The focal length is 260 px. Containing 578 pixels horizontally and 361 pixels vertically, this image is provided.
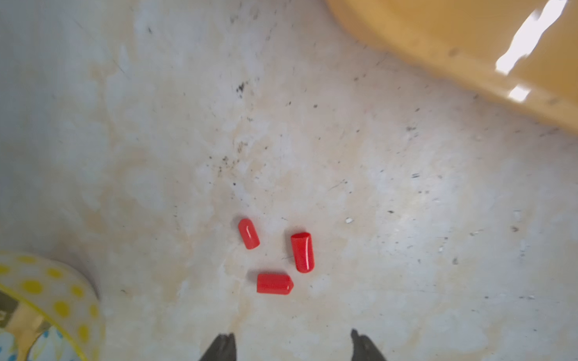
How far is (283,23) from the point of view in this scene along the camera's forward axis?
0.13 meters

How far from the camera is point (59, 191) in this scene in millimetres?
148

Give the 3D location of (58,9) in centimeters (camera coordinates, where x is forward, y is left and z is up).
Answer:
(12.3, 10.8, 7.4)

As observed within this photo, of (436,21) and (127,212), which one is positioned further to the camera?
(127,212)

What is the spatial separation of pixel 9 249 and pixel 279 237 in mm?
169

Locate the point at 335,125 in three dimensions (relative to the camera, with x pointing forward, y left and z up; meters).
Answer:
(0.142, -0.025, 0.027)

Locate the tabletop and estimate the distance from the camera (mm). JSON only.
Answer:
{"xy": [144, 109], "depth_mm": 137}

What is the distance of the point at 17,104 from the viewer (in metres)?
0.13

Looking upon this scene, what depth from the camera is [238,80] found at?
135 mm

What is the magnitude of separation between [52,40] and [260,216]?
0.13 metres

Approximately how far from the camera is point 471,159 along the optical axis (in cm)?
15.0

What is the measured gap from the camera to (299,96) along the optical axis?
138 mm

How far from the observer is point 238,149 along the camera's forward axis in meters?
0.14

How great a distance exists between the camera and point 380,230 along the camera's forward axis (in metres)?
0.16

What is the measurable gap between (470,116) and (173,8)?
6.18 inches

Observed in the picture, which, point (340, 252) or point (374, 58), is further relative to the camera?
point (340, 252)

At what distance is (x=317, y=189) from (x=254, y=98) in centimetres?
5.9
